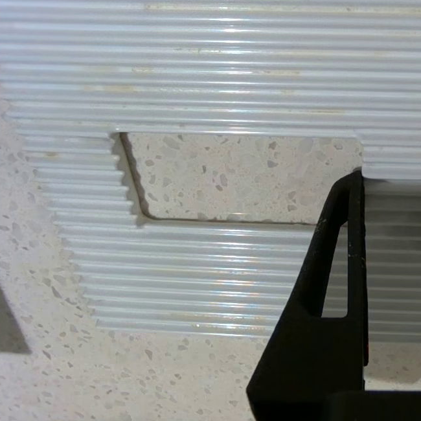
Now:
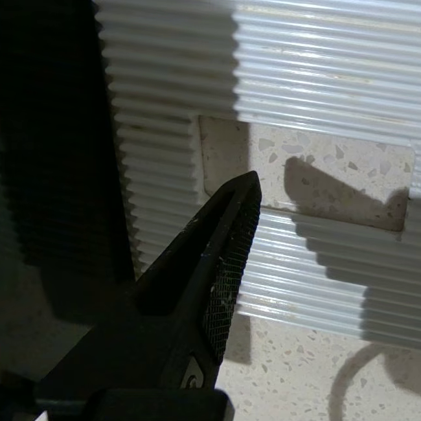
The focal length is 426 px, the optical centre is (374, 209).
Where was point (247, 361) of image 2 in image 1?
[24, 350]
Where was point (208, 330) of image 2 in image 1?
on the gripper
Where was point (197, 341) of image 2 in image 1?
on the gripper
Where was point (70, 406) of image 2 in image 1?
on the gripper
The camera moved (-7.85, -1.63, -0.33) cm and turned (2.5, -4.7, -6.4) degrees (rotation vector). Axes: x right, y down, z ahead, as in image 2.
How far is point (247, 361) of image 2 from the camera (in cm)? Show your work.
In image 1: (24, 350)
Lens distortion: small
Corrected for the turn = (24, 350) rotated by (-2.5, 4.7, 6.4) degrees = (61, 325)
Disparity in x = 61 - 247 = -186 px
Pixels from centre = 61 - 374 = -313 px
Depth = (focal length × move right - pixels from centre × move ahead) / disparity = (426 × (-7.85) - (-313) × (-0.33)) / (-186) = (-3344.1 - 103.29) / (-186) = -3447.39 / (-186) = 18.5 cm
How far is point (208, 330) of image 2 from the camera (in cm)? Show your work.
In image 1: it moves with the camera, so can't triangulate
Estimated depth ≈ 8.3 cm
